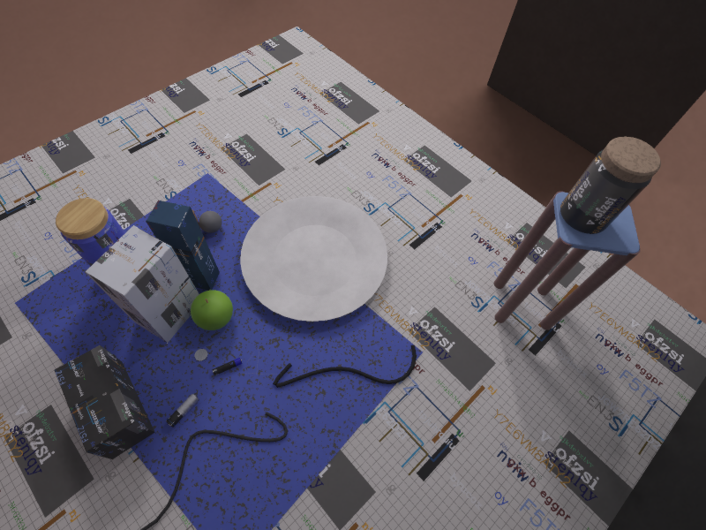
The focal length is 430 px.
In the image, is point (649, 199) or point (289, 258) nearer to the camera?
point (289, 258)

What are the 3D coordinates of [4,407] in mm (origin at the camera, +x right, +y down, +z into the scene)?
(-505, 207, 627)

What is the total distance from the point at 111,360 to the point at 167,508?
0.213m

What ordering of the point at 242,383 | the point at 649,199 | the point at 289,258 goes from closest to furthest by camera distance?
the point at 242,383 < the point at 289,258 < the point at 649,199

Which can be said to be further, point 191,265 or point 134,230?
point 191,265

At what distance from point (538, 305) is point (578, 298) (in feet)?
0.417

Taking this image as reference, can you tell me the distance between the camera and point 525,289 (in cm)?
62.8

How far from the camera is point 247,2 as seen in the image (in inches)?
89.98

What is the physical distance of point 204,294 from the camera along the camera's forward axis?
67.1 cm

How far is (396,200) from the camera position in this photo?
854 mm

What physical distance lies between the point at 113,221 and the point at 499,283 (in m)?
0.629

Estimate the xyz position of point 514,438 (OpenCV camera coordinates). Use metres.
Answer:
(0.240, 0.257, 0.639)

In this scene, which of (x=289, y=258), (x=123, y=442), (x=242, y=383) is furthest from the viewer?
(x=289, y=258)

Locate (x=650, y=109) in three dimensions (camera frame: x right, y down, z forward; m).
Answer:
(1.082, -0.563, 1.570)

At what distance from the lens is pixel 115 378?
58.1 centimetres

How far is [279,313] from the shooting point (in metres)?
0.697

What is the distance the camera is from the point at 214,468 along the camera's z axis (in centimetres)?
59.9

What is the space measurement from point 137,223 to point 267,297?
29.9 centimetres

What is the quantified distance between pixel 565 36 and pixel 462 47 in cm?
63.2

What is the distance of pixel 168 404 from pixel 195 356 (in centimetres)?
7.7

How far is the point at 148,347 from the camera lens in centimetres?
68.1

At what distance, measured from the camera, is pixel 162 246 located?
0.578m

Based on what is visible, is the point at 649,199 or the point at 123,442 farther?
the point at 649,199
